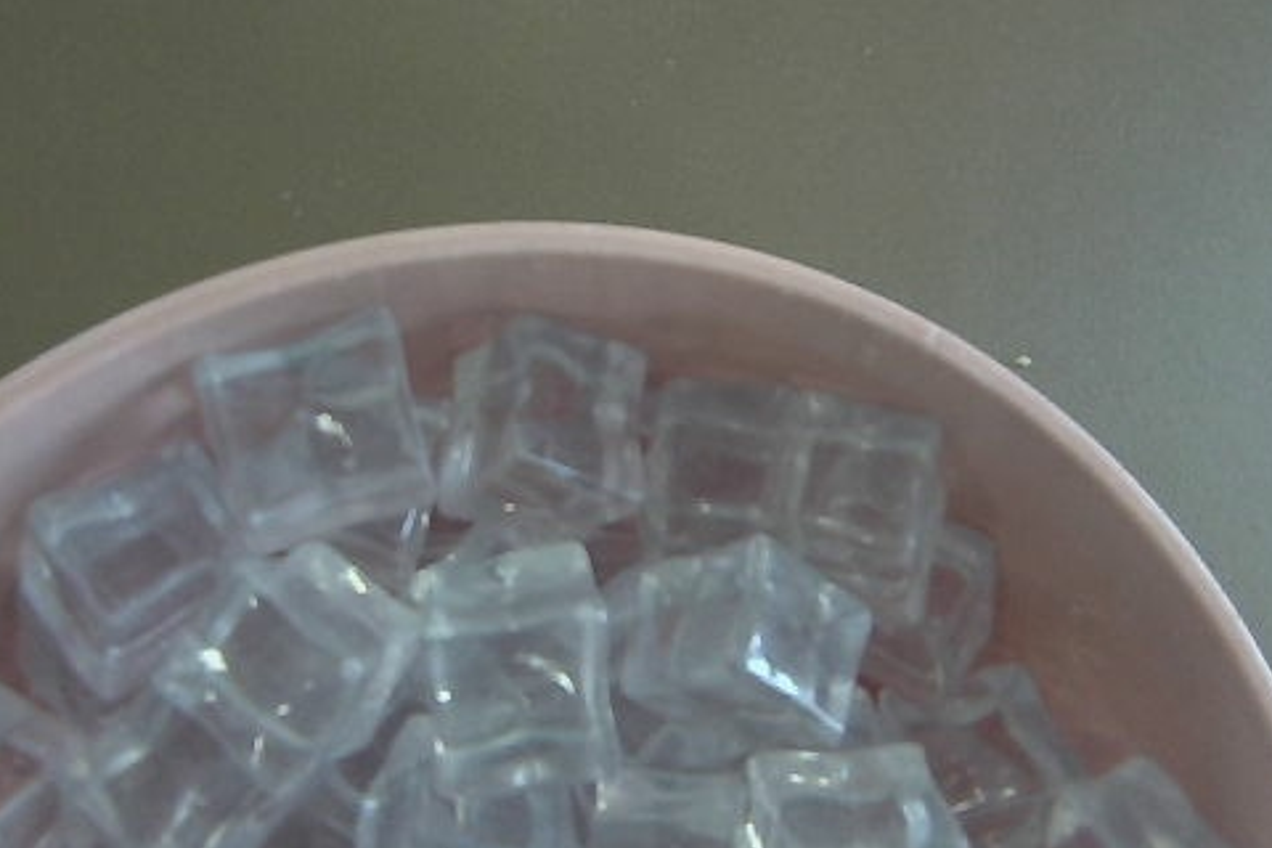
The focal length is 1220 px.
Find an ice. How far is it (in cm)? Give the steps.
Pixel: (316, 438)
Endpoints: (218, 460), (411, 404)
Size in pixels = √((411 - 218)² + (460 - 404)²) = 201 px
True size ≈ 2.5 cm
Distance from the camera = focal length · true size / size in pixels = 1220 · 2.5 / 201 = 15.2 cm
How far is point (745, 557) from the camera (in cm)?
16.5
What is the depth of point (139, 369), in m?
0.14
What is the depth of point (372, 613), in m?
0.16
